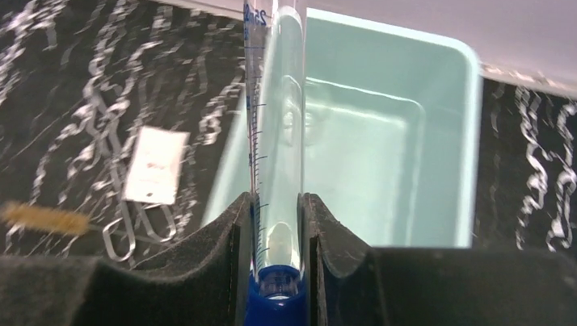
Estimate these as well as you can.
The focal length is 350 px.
From the camera, how far is the spot at (421, 47)? Use a full sentence.
Answer: From the look of it, the spot at (421, 47) is 349 mm from the camera.
Kindly provide the distance between the spot at (532, 291) and the spot at (227, 311). Use a full sentence.
Answer: The distance from the spot at (532, 291) to the spot at (227, 311) is 74 mm.
Depth check: is the spot at (500, 157) in front of the spot at (227, 311) from the camera's point of view? True or false?
Answer: False
Compare the spot at (68, 78) with the spot at (532, 291): which one is closer to the camera? Use a full sentence.
Answer: From the camera's viewpoint, the closer of the spot at (68, 78) and the spot at (532, 291) is the spot at (532, 291).
Estimate the camera's range to the spot at (55, 52). Use a full sentence.
Answer: In this image, the depth of the spot at (55, 52) is roughly 498 mm.
